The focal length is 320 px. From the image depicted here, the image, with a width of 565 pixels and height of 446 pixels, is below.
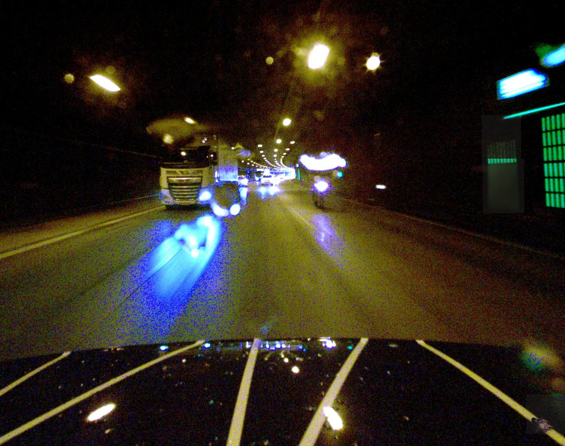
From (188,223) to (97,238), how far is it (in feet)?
10.7

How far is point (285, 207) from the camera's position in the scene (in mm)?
15593

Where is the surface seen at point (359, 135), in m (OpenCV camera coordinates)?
(5.04, -5.83, 20.98)

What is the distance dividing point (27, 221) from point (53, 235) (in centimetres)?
366

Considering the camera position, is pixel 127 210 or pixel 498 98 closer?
pixel 498 98

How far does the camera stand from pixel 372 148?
61.8ft

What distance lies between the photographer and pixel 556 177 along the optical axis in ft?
27.4

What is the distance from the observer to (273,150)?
145 feet

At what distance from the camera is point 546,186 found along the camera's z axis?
8689mm

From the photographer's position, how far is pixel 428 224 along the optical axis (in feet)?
32.4

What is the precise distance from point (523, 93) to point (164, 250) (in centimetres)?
932

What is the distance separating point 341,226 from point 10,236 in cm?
1045

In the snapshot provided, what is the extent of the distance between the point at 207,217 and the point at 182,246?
550 centimetres

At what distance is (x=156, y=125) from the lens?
17641 mm

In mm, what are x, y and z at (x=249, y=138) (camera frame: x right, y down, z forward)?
(-3043, -7644, 27856)

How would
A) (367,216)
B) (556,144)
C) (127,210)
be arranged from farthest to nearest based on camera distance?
(127,210) > (367,216) > (556,144)

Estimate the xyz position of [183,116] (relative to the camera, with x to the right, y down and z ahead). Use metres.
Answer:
(-5.31, -5.62, 15.93)

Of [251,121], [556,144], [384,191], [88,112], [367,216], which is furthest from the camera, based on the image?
[251,121]

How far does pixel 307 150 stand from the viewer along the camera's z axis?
152 feet

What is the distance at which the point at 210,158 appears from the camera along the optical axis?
14.8 metres

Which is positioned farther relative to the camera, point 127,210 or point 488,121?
point 127,210

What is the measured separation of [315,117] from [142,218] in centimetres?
1238
